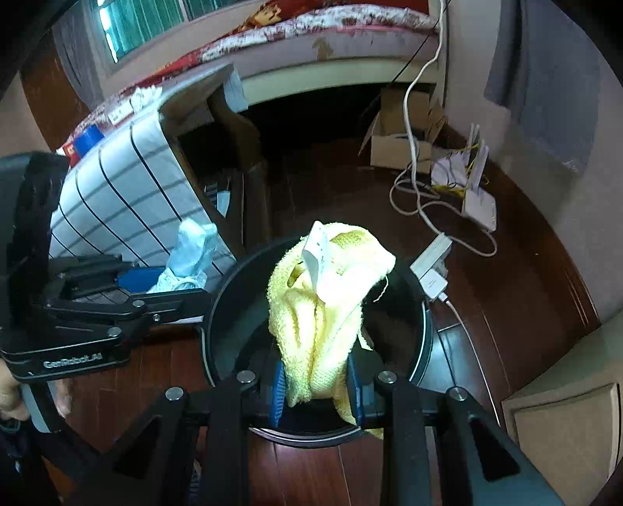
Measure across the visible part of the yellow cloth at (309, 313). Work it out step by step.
Actual span ≈ 4.6 cm
Opposite edges: (268, 304), (361, 326)
Span in pixels = √((361 - 268)² + (326 - 304)²) = 96 px
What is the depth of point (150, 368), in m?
0.466
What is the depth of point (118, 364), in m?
0.074
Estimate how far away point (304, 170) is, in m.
0.771
